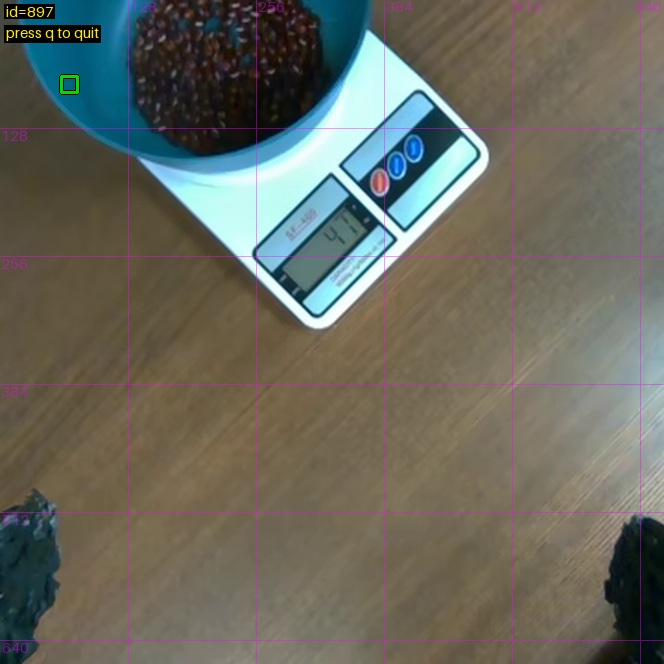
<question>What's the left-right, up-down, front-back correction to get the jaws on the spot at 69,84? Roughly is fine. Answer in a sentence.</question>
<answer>Head 14 cm left, 5 cm up and 25 cm forward.</answer>
